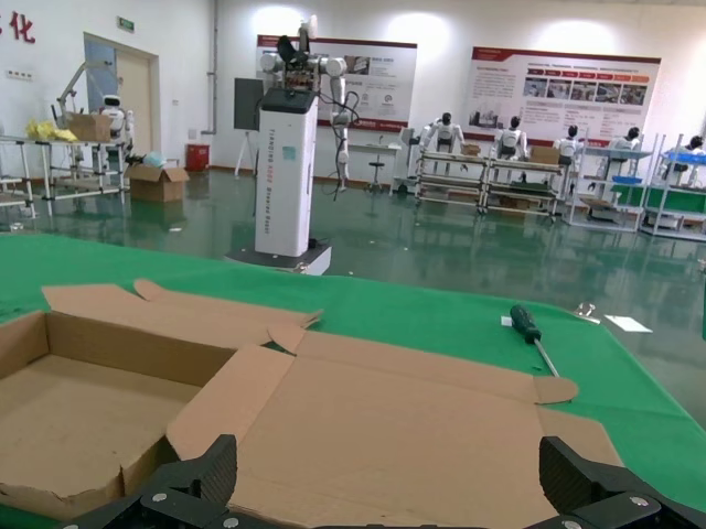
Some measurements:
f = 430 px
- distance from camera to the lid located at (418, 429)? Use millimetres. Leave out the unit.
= 346
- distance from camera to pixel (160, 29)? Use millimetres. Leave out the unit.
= 5880
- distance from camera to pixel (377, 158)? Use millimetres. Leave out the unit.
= 6581
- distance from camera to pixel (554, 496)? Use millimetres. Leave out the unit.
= 130
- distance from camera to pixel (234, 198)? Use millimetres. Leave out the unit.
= 5483
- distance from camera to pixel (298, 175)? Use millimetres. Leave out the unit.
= 2510
